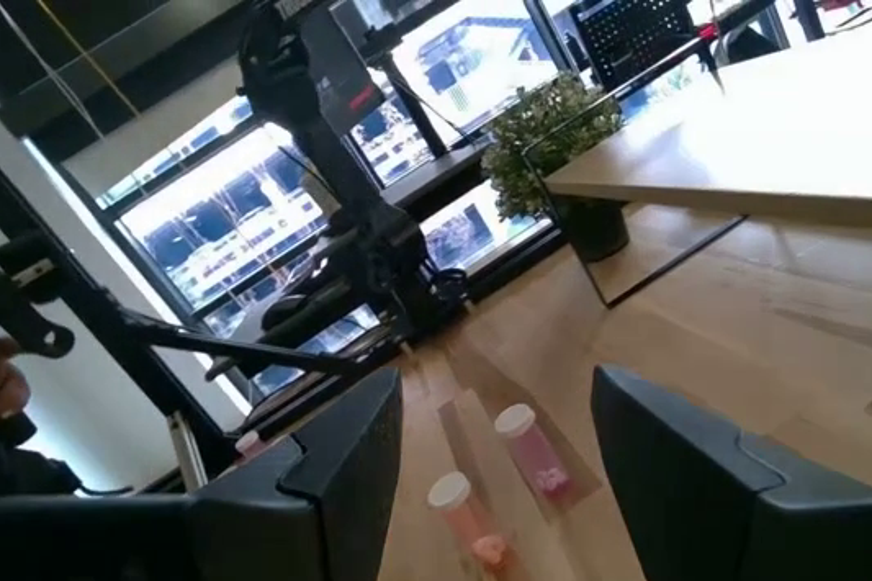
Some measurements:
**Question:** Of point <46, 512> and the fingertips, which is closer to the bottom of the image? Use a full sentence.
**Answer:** Point <46, 512> is closer to the bottom edge than the fingertips.

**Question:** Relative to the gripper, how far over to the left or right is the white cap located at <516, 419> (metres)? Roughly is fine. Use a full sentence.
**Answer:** Compared with the fingertips, the white cap located at <516, 419> sits off to the side by 0.03 m to the right.

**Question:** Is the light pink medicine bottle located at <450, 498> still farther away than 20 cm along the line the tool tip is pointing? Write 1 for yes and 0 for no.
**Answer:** 0

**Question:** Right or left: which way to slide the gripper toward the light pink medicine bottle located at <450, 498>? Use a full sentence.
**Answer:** To center on the light pink medicine bottle located at <450, 498>, the arm must translate left.

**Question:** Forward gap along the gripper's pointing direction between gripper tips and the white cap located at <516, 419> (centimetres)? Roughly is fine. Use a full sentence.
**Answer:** The white cap located at <516, 419> lies ahead of the gripper tips, along the gripper axis, by 20 cm.

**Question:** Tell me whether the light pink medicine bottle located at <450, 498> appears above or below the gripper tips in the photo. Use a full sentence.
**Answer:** The light pink medicine bottle located at <450, 498> appears below the gripper tips in the photo.

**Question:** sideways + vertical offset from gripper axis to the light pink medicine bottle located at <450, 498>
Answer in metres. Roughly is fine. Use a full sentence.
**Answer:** The alignment correction needed for the light pink medicine bottle located at <450, 498> in the tool frame is 0.01 m to the left and 0.17 m down.

